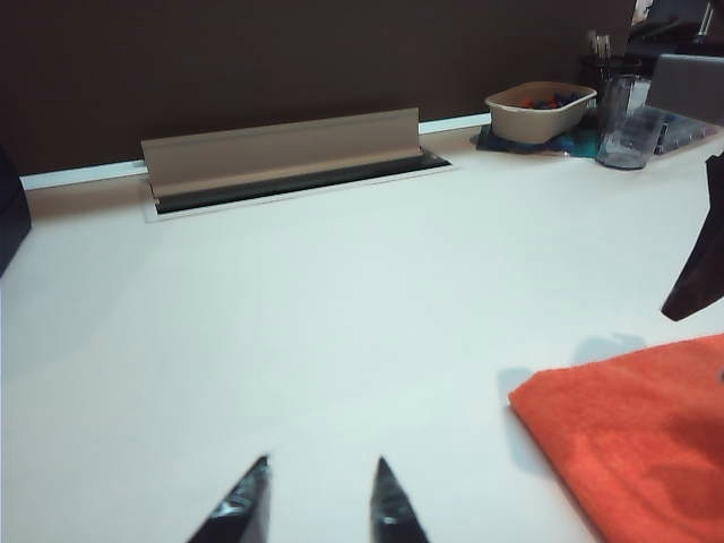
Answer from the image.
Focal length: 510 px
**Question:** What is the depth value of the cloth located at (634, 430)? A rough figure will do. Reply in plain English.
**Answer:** Measured from the camera, the cloth located at (634, 430) is 28 centimeters away.

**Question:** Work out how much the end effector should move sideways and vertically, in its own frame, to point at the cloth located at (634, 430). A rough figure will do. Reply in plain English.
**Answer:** In the gripper frame, pointing the fingers straight at the cloth located at (634, 430) calls for a shift of 15 centimeters to the right and 13 centimeters down.

